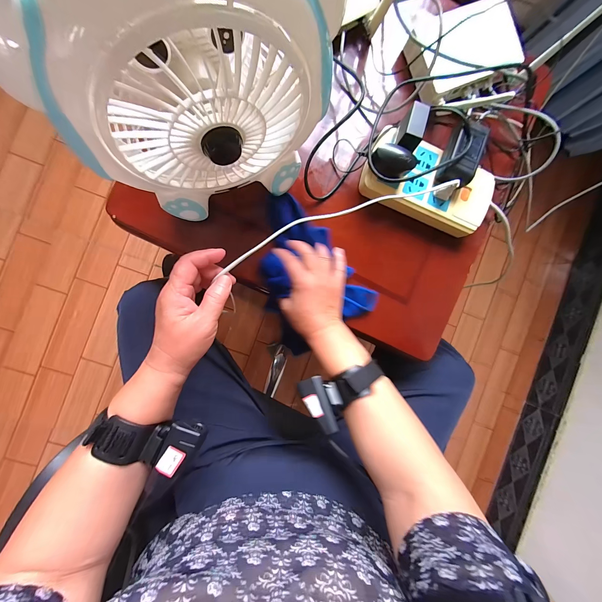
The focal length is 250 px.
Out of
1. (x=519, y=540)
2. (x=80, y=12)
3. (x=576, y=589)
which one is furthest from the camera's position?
(x=519, y=540)

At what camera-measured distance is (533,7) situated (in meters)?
0.761

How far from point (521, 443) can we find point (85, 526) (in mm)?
1384

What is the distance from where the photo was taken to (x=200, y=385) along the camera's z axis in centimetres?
38.5

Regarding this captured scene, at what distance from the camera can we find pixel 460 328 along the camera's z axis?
99.6 cm

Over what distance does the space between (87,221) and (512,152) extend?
1.131 m

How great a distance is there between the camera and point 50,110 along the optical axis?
186 millimetres

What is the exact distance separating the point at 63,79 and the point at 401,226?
1.371 ft

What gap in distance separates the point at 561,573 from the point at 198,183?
149.5 centimetres

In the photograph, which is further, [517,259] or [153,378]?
[517,259]

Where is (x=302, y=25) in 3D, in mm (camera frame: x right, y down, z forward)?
(1, -205, 188)

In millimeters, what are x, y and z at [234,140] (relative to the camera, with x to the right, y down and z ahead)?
(-62, -150, 236)

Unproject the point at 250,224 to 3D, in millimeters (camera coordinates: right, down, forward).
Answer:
(-86, -130, 434)

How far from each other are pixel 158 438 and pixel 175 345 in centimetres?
9.7

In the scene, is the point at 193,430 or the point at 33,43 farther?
the point at 193,430

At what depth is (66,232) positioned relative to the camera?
810 millimetres

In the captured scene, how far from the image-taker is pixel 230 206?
403 mm

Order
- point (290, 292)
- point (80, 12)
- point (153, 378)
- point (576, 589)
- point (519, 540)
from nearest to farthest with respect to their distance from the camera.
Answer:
point (80, 12), point (153, 378), point (290, 292), point (576, 589), point (519, 540)

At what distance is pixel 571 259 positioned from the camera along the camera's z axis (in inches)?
40.84

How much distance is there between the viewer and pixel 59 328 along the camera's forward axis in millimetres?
810

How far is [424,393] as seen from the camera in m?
0.543

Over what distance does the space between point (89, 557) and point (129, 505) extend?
3.8 centimetres
